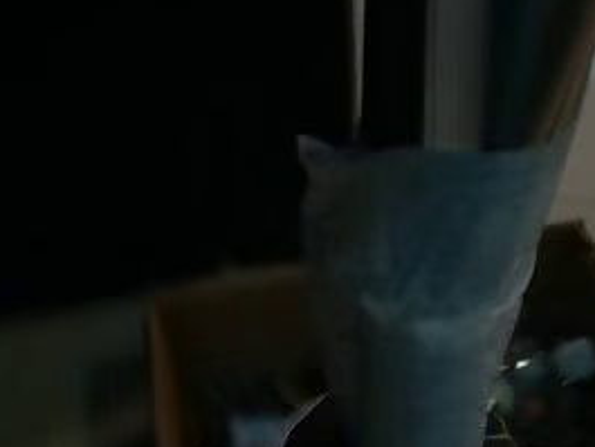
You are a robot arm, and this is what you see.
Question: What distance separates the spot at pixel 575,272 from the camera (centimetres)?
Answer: 89.9 centimeters

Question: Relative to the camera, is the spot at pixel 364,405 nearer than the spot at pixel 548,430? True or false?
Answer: True

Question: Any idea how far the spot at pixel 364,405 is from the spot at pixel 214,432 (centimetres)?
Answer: 82.9 centimeters

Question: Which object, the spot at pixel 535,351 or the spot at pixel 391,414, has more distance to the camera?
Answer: The spot at pixel 535,351

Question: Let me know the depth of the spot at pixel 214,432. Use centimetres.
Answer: 86.7 centimeters

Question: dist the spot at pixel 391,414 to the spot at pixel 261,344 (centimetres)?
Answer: 84.5 centimeters

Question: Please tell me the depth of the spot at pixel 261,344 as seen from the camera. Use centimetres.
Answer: 90.1 centimeters

